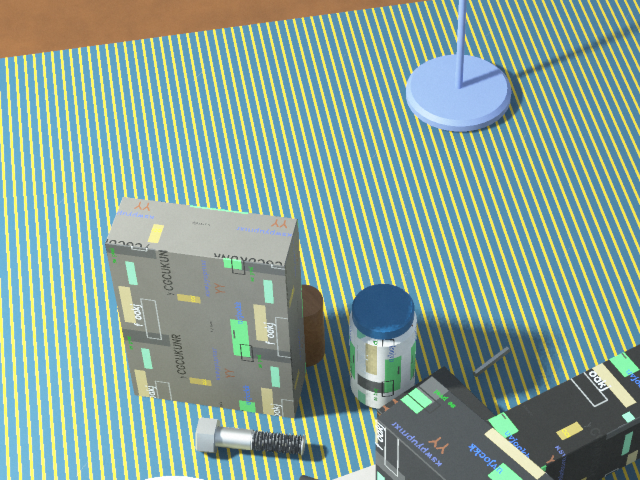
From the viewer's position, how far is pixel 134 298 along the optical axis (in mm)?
1394

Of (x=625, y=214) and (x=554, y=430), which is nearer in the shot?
(x=554, y=430)

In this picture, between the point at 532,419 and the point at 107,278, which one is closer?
the point at 532,419

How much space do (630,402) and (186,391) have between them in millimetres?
421

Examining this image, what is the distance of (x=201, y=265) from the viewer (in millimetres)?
1340

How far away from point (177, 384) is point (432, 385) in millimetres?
382

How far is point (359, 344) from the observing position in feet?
4.677

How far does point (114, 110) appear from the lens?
1783mm

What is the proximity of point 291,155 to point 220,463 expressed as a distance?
1.358ft

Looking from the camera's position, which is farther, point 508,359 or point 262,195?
point 262,195

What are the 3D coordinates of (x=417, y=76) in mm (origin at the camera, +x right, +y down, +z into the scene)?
(113, -189, 1782)

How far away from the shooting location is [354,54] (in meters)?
1.838

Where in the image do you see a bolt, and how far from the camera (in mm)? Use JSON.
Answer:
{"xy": [244, 439], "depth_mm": 1445}

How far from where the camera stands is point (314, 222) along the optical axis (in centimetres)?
165.8

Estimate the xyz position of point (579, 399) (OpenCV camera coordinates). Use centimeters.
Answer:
(23.6, 14.5, 140.0)

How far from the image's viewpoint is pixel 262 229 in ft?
4.426

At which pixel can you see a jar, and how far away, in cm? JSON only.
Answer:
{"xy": [382, 344], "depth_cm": 141.2}

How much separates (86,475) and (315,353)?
0.251 m

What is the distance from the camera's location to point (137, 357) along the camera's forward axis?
1462mm
